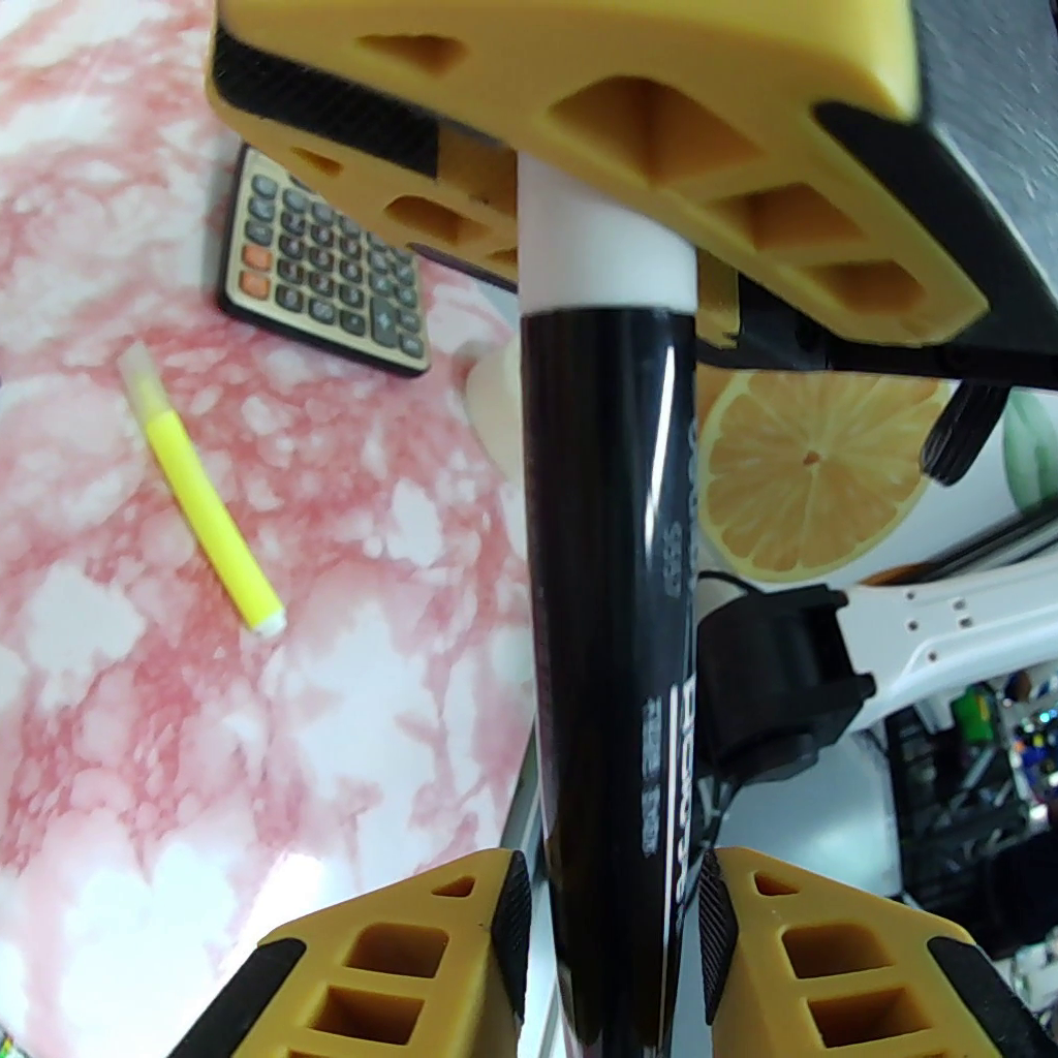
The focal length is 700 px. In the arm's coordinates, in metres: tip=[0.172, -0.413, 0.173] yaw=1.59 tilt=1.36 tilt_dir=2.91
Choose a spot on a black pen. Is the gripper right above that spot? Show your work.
Black pen: at (607, 580)
Where the gripper would land: (188, 914)
Offset right in the image ≈ -0.038 m, after correcting for the viewing angle (in raw pixels, the point is right of the landing spot)
Offset up in the image ≈ 0.006 m
Image right, in the arm's axes = (cos(yaw), sin(yaw)) = (cos(1.59), sin(1.59)) = (-0.019, 1.000)
Image up, in the arm's axes = (-sin(yaw), cos(yaw)) = (-1.000, -0.019)
Move = offset right * image right + offset up * image up = -0.038 * (-0.019, 1.000) + 0.006 * (-1.000, -0.019) = (-0.005, -0.038) m
Target = tip + move = (0.172, -0.413) + (-0.005, -0.038) = (0.167, -0.451) m
Length of the move = sqrt((-0.005)^2 + (-0.038)^2) = 0.038 m
Lined up (within 0.02 m)? 0.038 >= 0.02, so no
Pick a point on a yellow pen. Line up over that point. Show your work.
Yellow pen: at (200, 504)
Where the gripper would land: (188, 914)
Offset right in the image ≈ -0.044 m
Offset up in the image ≈ 0.142 m
Image right, in the arm's axes = (cos(yaw), sin(yaw)) = (cos(1.59), sin(1.59)) = (-0.019, 1.000)
Image up, in the arm's axes = (-sin(yaw), cos(yaw)) = (-1.000, -0.019)
Move = offset right * image right + offset up * image up = -0.044 * (-0.019, 1.000) + 0.142 * (-1.000, -0.019) = (-0.141, -0.047) m
Target = tip + move = (0.172, -0.413) + (-0.141, -0.047) = (0.031, -0.460) m
Length of the move = sqrt((-0.141)^2 + (-0.047)^2) = 0.149 m
Lined up before the move (within 0.02 m)? 0.149 >= 0.02, so no
